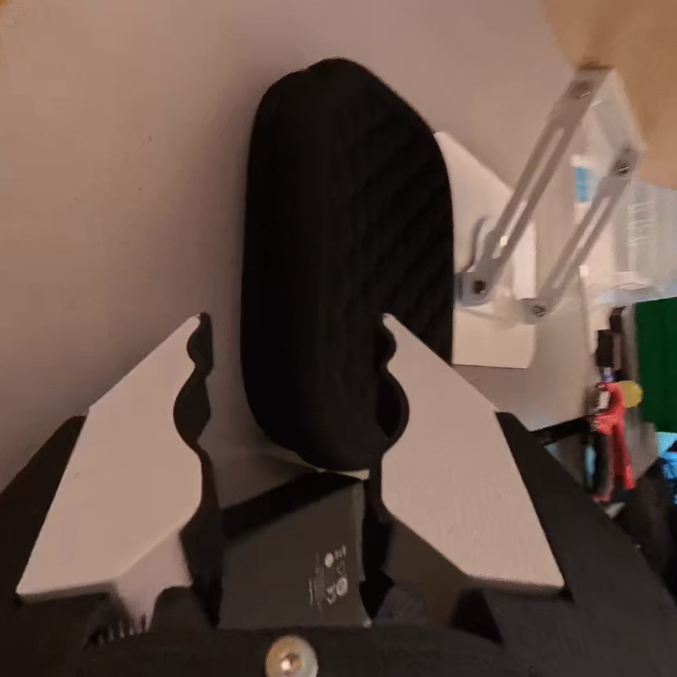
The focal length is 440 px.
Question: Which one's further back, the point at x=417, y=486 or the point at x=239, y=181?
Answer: The point at x=239, y=181.

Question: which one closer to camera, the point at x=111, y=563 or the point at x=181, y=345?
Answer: The point at x=111, y=563.

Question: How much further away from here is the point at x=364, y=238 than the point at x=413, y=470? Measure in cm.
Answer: 12.6 centimetres.

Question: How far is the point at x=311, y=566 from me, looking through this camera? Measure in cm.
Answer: 17.7 centimetres.

